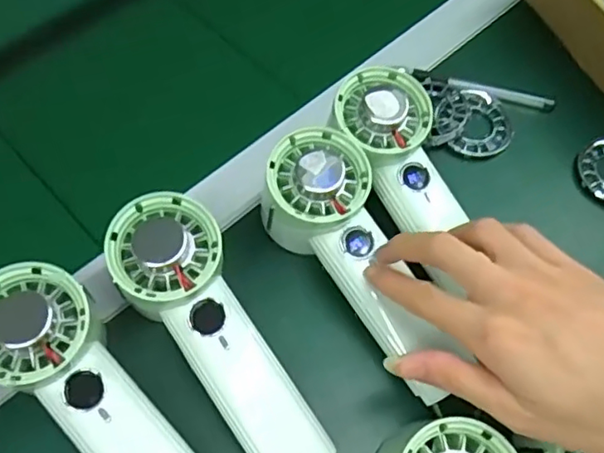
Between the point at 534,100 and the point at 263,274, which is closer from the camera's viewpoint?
the point at 263,274

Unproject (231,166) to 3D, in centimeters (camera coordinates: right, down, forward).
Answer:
(-4.9, -4.2, 41.4)

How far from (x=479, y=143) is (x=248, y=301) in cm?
20.9

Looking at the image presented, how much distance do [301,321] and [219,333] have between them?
0.066 meters

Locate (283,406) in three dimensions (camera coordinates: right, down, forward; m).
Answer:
(-0.010, 0.099, 0.330)

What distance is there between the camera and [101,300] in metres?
0.387

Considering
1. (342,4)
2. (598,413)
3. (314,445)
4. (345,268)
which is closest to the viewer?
(598,413)

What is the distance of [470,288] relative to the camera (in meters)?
0.303

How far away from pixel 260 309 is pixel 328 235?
0.065 metres

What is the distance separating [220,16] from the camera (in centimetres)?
52.5

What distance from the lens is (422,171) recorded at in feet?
1.269

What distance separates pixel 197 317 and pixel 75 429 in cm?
8.4

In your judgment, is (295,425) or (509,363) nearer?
(509,363)

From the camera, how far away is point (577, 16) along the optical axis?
17.64 inches

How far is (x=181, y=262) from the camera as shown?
331mm

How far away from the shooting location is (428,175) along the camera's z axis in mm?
387

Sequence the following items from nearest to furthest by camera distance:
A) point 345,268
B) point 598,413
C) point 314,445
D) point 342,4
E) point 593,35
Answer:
point 598,413, point 314,445, point 345,268, point 593,35, point 342,4

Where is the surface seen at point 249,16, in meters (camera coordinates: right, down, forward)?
(-0.046, -0.185, 0.526)

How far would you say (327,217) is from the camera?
0.350m

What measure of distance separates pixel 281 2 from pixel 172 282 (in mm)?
309

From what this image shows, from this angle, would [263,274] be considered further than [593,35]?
No

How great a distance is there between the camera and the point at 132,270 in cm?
33.8
